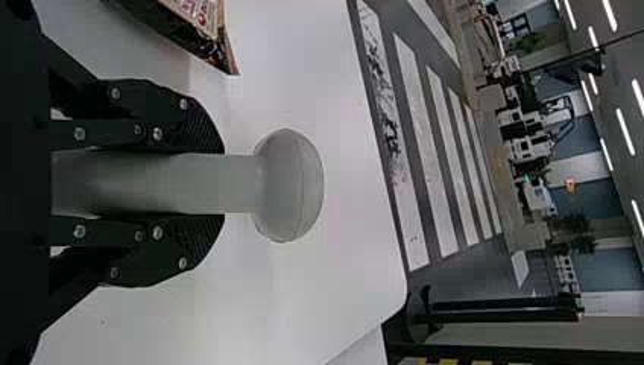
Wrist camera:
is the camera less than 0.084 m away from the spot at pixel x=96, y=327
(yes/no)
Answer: No
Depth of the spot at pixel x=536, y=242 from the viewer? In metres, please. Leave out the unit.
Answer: 5.59
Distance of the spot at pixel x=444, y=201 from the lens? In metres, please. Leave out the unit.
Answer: 3.32
